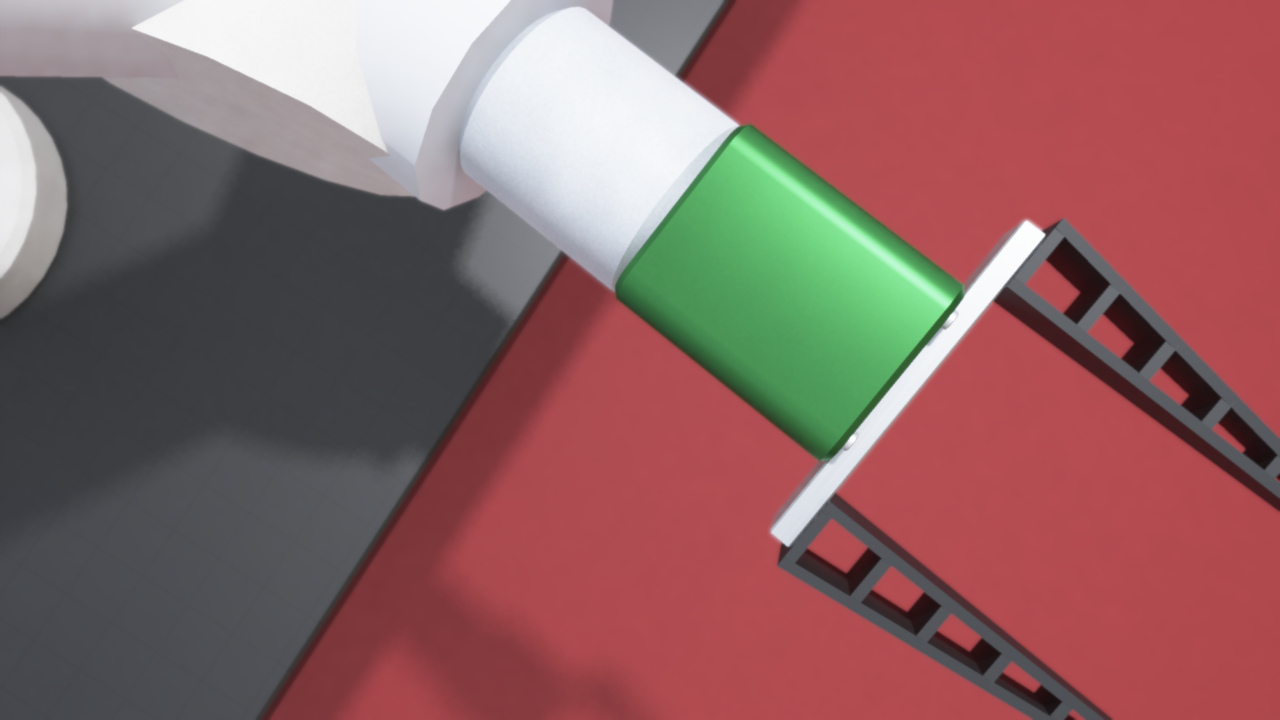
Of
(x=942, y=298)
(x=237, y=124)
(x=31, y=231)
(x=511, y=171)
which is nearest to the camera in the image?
(x=942, y=298)

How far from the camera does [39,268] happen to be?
47.2 centimetres

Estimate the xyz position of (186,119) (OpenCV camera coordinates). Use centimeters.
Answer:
(-12.9, -6.9, 30.2)

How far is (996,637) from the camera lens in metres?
0.24

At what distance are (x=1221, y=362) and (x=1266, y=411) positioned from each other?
7.0 centimetres

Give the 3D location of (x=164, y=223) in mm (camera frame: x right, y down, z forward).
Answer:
(-219, -63, 486)

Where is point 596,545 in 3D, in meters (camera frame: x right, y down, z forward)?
(-0.045, 0.190, 1.085)

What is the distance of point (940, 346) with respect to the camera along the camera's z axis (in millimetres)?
237

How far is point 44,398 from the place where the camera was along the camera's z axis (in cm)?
47.6

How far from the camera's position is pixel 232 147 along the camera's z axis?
1.612 ft

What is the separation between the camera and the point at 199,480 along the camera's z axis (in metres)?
0.48

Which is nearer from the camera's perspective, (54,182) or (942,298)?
(942,298)

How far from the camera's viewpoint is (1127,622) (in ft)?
3.62

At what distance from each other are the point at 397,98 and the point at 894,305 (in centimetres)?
11.9

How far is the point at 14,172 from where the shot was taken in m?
0.45

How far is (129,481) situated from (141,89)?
249mm

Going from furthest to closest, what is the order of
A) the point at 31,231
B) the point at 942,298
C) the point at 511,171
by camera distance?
the point at 31,231 > the point at 511,171 > the point at 942,298

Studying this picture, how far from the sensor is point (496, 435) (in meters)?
1.09

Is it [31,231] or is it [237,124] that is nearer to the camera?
[237,124]

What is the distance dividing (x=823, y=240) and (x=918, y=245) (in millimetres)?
945

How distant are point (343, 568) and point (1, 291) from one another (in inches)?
7.46

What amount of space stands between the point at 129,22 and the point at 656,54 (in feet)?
1.04

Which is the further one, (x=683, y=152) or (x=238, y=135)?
(x=238, y=135)
